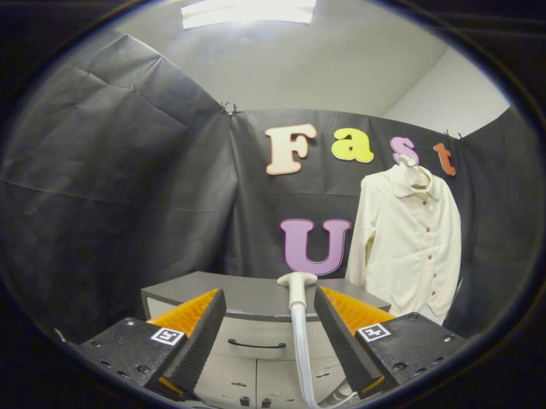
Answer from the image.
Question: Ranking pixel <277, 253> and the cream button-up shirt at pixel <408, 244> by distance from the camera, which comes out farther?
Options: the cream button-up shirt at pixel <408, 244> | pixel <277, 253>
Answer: pixel <277, 253>

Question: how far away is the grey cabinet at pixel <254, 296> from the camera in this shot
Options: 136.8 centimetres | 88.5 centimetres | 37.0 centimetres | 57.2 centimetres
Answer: 37.0 centimetres

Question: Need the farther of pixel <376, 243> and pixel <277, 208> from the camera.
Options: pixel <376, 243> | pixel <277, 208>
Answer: pixel <277, 208>

